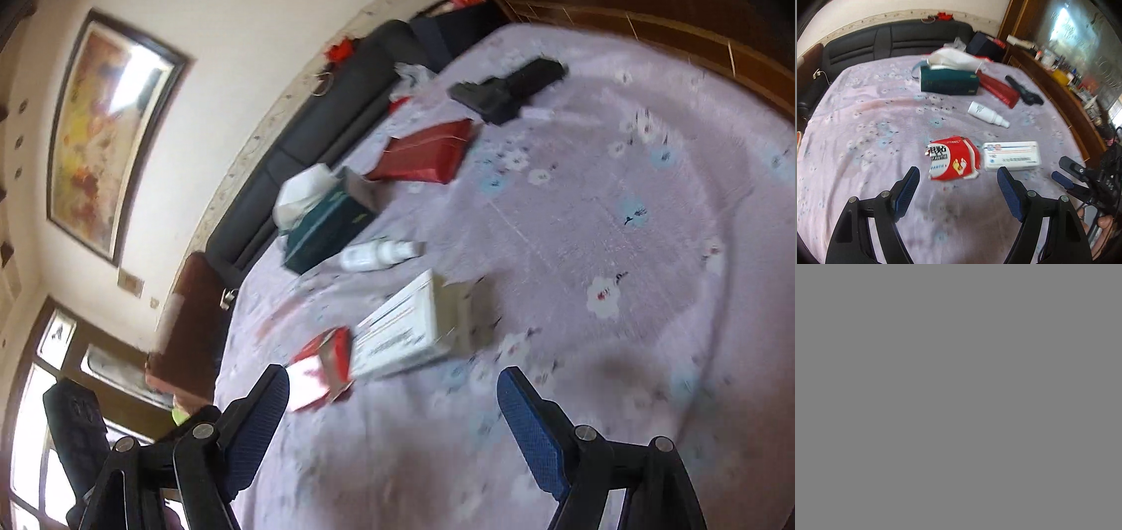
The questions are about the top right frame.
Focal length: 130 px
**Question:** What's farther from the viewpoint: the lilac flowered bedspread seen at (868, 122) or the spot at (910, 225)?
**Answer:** I think the lilac flowered bedspread seen at (868, 122).

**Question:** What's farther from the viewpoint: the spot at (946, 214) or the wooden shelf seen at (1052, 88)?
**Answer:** I think the wooden shelf seen at (1052, 88).

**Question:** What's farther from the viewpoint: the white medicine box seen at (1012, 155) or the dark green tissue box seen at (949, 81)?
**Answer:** I think the dark green tissue box.

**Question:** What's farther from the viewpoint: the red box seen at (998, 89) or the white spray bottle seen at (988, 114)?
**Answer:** I think the red box.

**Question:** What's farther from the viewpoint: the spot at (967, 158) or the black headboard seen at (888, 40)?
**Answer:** I think the black headboard seen at (888, 40).

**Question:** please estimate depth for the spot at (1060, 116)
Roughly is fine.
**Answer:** That's 39 cm.

